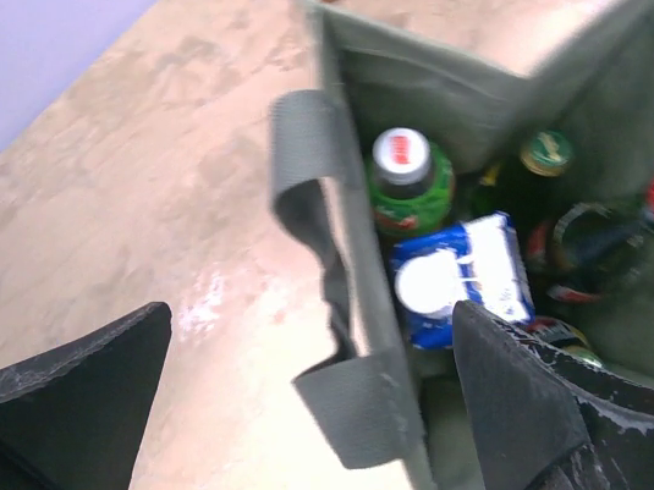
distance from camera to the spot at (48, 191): 22.9 inches
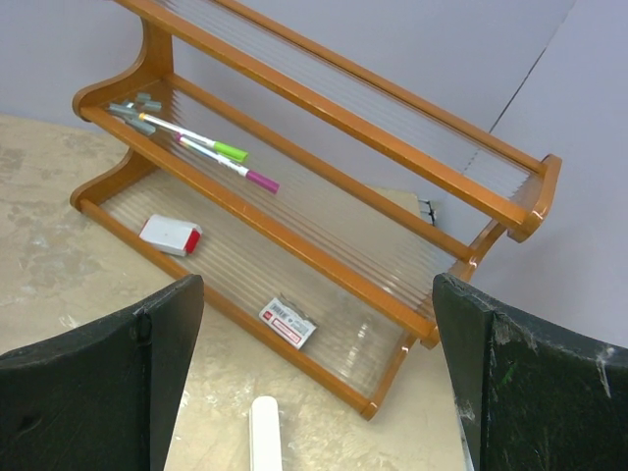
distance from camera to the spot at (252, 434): 15.7 inches
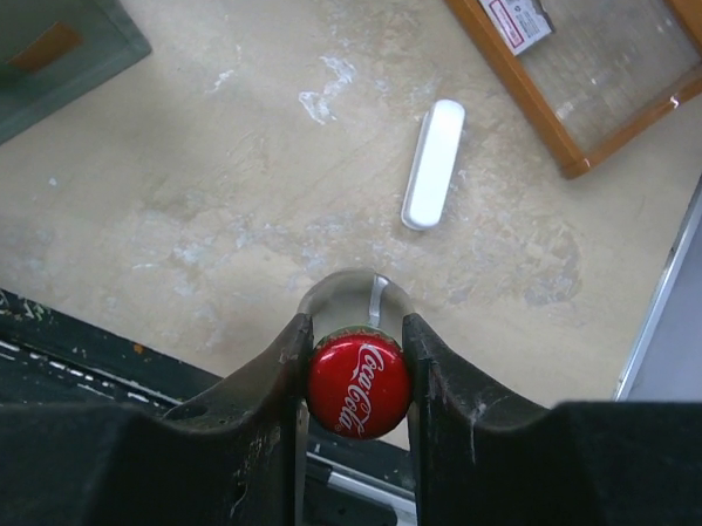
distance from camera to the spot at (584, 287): 16.4 inches
